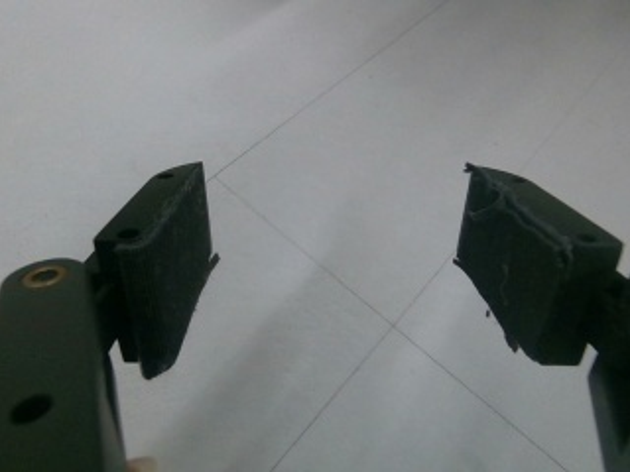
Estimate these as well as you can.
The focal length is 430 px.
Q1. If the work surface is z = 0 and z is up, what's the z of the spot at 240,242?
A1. about 0.0 cm

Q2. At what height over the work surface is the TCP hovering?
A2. about 5.1 cm

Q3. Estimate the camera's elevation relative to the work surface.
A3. about 14.2 cm

